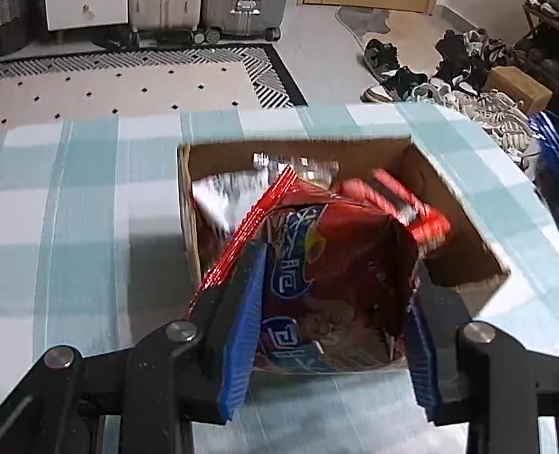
Does pixel column 136, row 261 lie beyond 800 millimeters of the camera? no
Is pixel column 158, row 230 more in the foreground than pixel column 286, row 450? no
What's the depth to pixel column 250, row 39? Tell me briefly. 2180 millimeters from the camera.
which one is more distant pixel column 124, row 178 or pixel column 516, row 9
Tell me briefly. It would be pixel column 516, row 9.
Pixel column 158, row 230 to pixel column 250, row 39, how far? Tell me briefly. It's about 2010 millimeters.
How far does pixel column 478, row 94 lie from the point of view of this shot? Tell me briefly. I'd say 1854 millimeters.
how far away is pixel column 478, row 94 from pixel column 286, row 450
Tell me briefly. approx 2013 millimeters
Let me check the distance from pixel column 516, row 9 to pixel column 136, row 261. Tell me briefly. Approximately 2722 millimeters.
